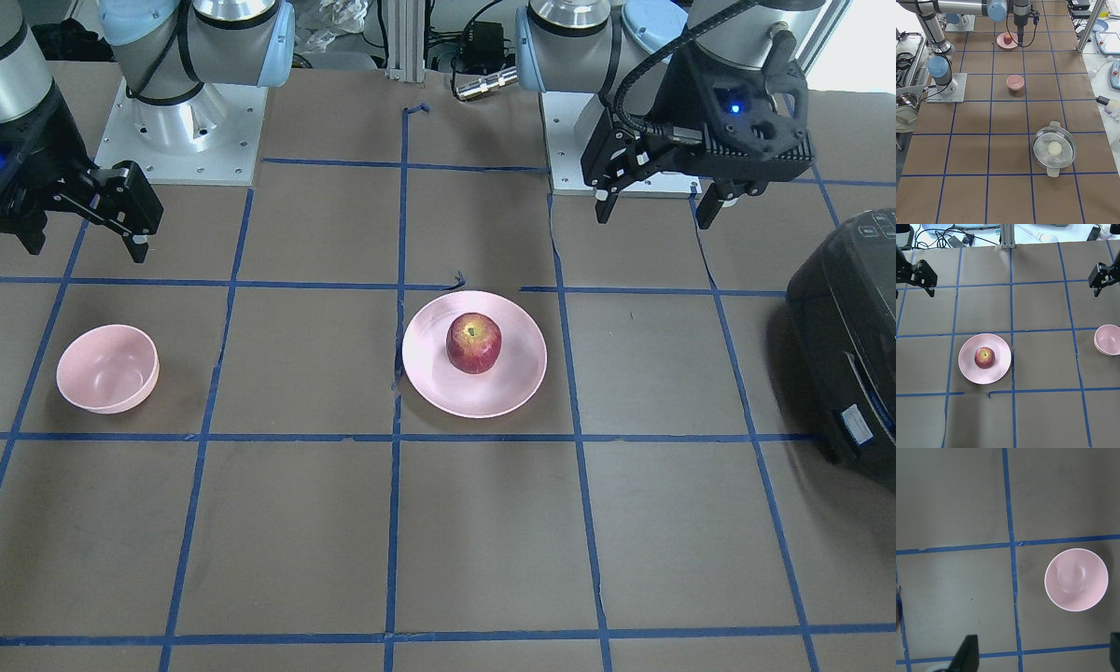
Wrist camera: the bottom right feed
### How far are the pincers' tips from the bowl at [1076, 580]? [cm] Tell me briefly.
The distance from the fingertips to the bowl at [1076, 580] is 30.1 centimeters.

